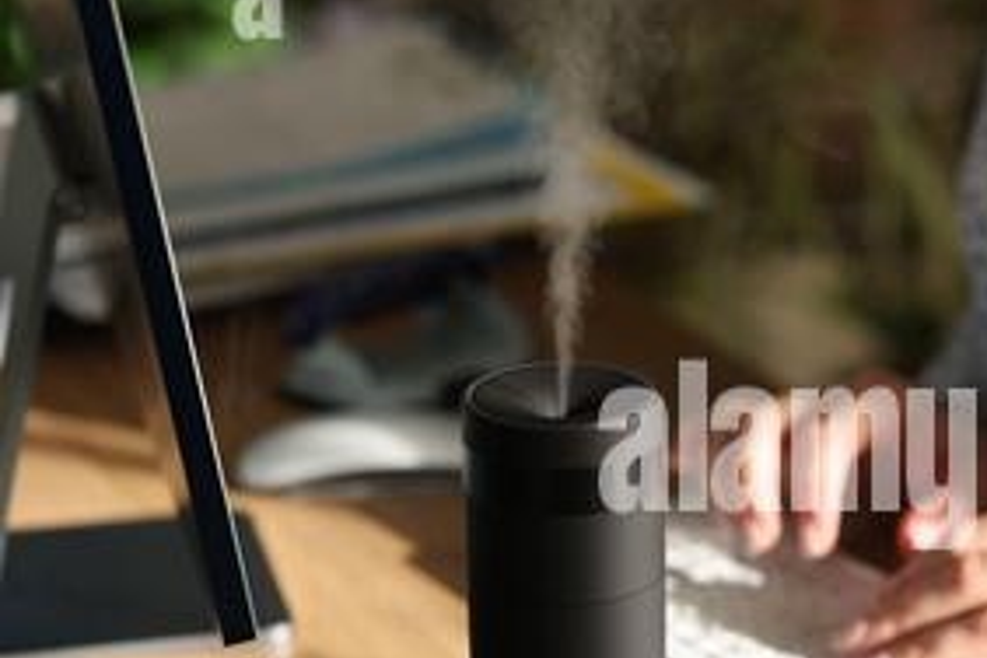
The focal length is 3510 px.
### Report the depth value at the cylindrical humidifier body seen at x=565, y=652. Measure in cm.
109.5 cm or so.

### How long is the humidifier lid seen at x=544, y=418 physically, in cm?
It measures roughly 5.9 cm.

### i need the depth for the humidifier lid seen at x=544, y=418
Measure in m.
1.077 m.

